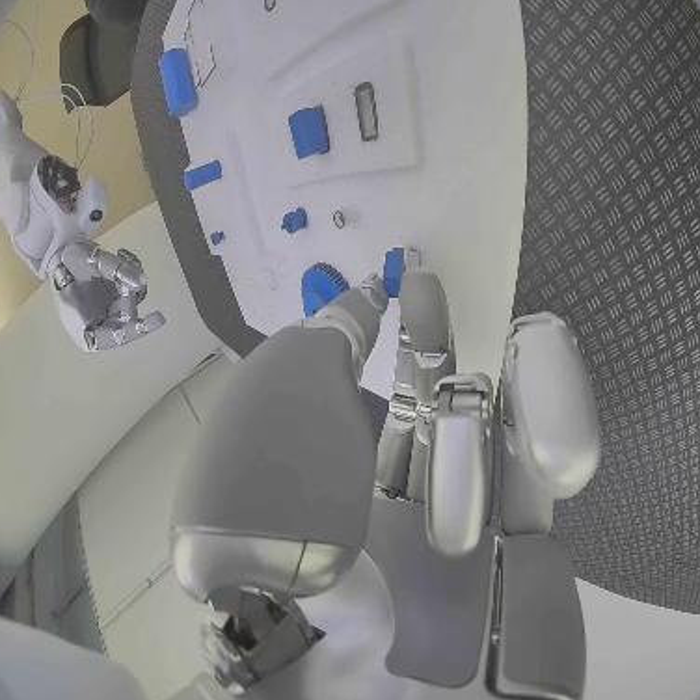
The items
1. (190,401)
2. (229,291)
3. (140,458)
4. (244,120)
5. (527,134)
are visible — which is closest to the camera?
(527,134)

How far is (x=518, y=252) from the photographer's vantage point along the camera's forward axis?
10.1cm

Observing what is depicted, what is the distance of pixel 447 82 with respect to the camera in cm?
8.1

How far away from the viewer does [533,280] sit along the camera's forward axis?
0.346ft

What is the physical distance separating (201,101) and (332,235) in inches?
7.92

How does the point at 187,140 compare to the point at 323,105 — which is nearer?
the point at 323,105

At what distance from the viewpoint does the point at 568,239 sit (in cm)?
8.4

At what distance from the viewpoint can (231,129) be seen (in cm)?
18.5

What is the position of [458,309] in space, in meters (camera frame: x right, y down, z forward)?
(0.064, -0.019, 0.141)

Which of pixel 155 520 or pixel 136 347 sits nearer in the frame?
pixel 155 520

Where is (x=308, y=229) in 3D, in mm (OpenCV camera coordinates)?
(-34, -76, 194)

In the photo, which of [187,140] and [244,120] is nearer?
[244,120]

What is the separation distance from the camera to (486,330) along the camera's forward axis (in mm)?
133

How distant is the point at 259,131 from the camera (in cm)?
16.6

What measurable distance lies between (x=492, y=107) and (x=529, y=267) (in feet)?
0.21

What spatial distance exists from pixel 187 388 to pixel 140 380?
31.6 cm

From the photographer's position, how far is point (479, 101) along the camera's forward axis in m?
0.08

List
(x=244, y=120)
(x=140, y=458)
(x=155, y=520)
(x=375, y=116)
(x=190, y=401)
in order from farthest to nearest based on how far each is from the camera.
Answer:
(x=190, y=401) > (x=140, y=458) > (x=155, y=520) > (x=244, y=120) > (x=375, y=116)

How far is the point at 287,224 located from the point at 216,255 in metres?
0.22

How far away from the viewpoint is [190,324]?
141.0 cm

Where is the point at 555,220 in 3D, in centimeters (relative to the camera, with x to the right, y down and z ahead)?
(9.1, -4.7, 8.5)

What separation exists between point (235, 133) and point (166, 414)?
1.61m

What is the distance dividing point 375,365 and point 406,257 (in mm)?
103
